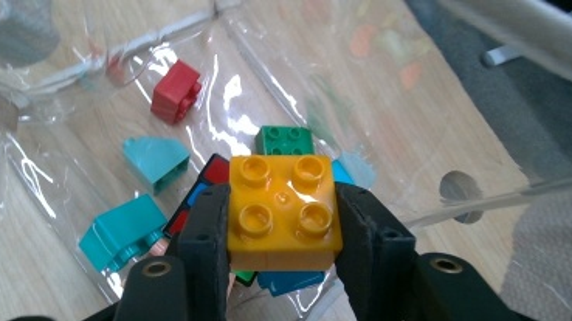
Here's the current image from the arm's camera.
[request] What would you say the width of the red brick at pixel (175, 92) is, in inches?
[reply] Close to 1.0 inches.
[request] Estimate the camera's range to the red brick at pixel (175, 92). Use inches.
[reply] I'd say 8.9 inches.
[request] Sanity check: how long is the red brick at pixel (175, 92) really, in inches?
[reply] It's 1.6 inches long.
[request] please estimate depth for the yellow brick at pixel (281, 211)
Use inches.
[reply] Somewhere near 3.3 inches.
